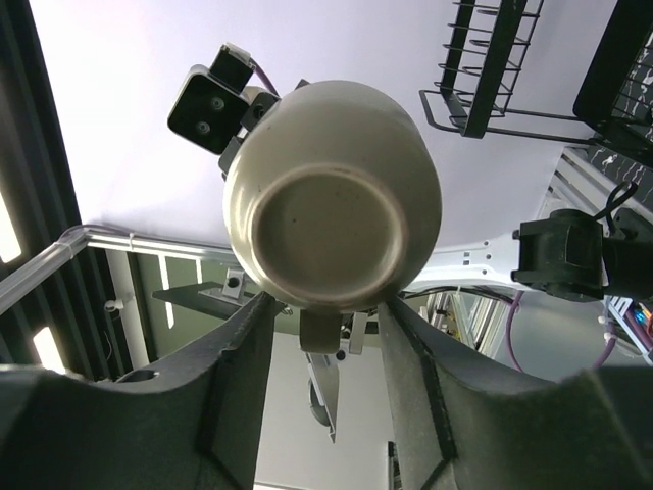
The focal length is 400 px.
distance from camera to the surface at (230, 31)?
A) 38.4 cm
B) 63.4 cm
B
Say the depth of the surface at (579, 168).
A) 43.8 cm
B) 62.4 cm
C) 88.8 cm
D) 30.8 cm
B
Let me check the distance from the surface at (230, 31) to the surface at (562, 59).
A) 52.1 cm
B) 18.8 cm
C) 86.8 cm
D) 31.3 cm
A
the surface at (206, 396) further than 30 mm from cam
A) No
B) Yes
B
